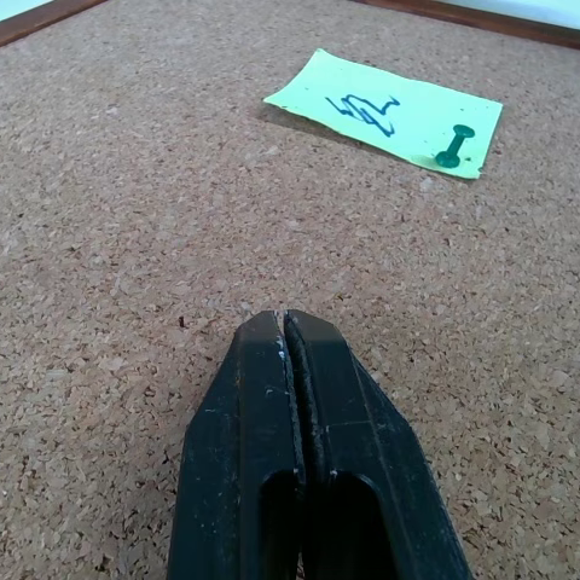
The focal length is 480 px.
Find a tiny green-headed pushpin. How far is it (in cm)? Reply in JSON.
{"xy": [448, 160], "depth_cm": 15.6}
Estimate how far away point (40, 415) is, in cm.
9.5
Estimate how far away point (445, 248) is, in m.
0.130
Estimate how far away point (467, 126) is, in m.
0.170
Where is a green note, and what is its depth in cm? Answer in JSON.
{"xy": [402, 115], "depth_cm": 17.4}
